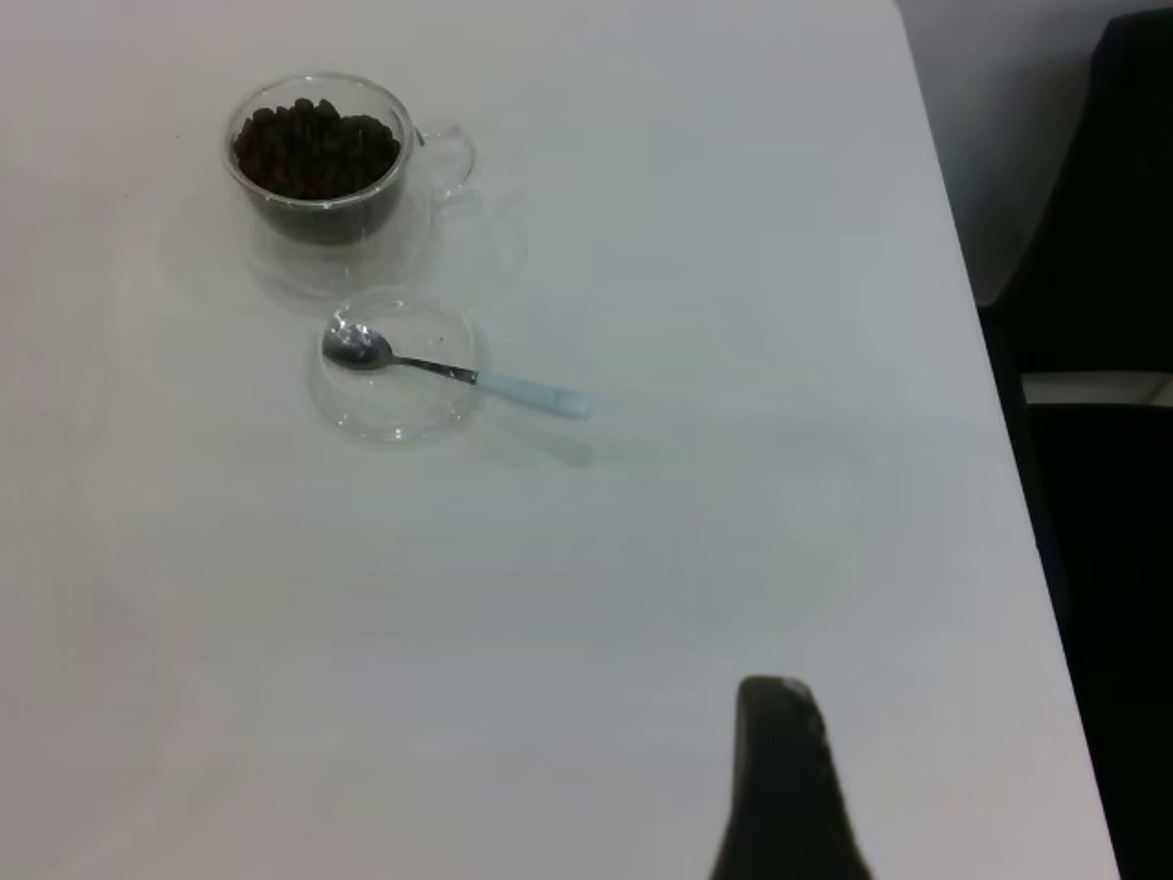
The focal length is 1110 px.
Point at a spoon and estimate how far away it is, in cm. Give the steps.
Pixel: (352, 347)
Opposite edges: (323, 336), (580, 417)
Span in the image = sqrt((580 - 323)^2 + (417 - 336)^2) = 269 px
Actual span: about 13.3 cm
Distance from the camera = focal length * actual span / span in the image = 1110 * 13.3 / 269 = 54.9 cm
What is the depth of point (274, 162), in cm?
51.5
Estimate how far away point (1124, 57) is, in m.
0.79
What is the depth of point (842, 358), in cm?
57.0
